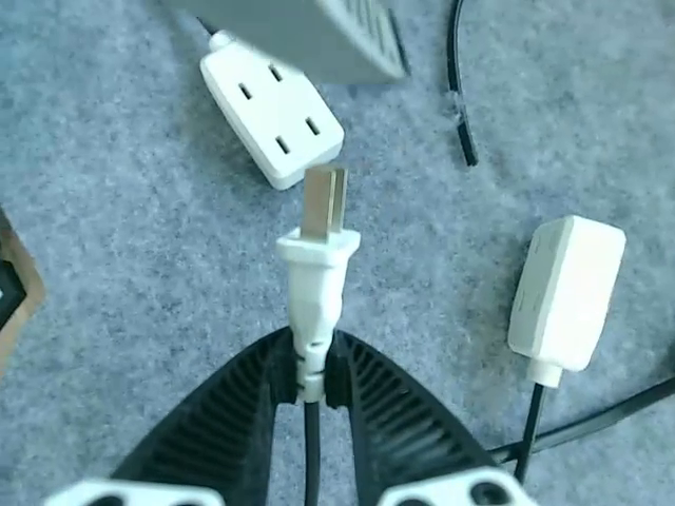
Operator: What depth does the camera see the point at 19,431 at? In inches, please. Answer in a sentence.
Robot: The point at 19,431 sits 6.1 in from the camera.
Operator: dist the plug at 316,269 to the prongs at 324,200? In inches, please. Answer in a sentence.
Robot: Taking depth into account, the plug at 316,269 and the prongs at 324,200 are 0.6 in apart.
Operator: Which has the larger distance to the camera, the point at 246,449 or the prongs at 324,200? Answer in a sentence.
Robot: Measured from the camera, the farther of the point at 246,449 and the prongs at 324,200 is the prongs at 324,200.
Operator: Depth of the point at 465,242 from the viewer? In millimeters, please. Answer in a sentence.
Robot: The camera sees the point at 465,242 at a depth of 182 mm.
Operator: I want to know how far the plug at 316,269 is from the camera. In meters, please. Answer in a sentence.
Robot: Along the camera's viewing axis, the plug at 316,269 is 0.111 m out.
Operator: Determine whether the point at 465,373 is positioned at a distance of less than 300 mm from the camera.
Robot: Yes.
